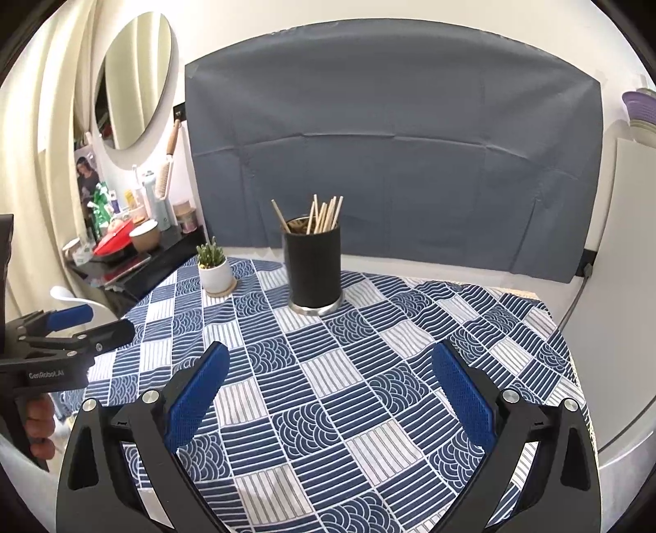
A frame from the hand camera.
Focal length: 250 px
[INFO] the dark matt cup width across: 10 cm.
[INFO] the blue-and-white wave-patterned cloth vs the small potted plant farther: The small potted plant.
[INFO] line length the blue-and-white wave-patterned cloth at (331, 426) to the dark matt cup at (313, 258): 26 cm.
